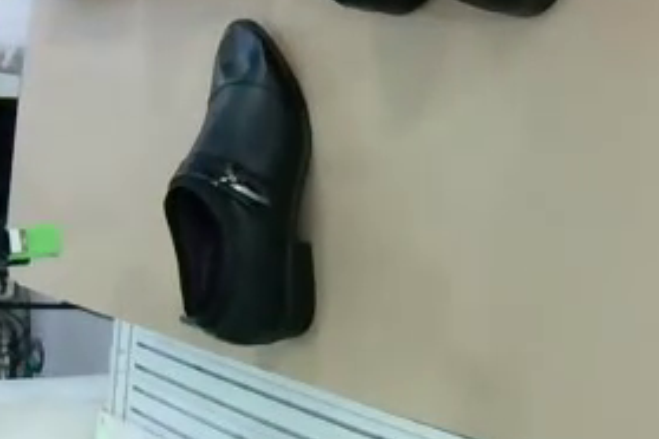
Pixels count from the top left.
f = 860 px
Query: Looking at this photo, what's the depth of the shoe at (x=237, y=192), in mm? Roughly is fine. Use a full sentence.
Result: The range from the camera to the shoe at (x=237, y=192) is 634 millimetres.
Query: For a two-finger grasp, how wide is the shoe at (x=237, y=192), in mm? Roughly is fine. Tell me briefly.
Result: The shoe at (x=237, y=192) measures 105 millimetres across.
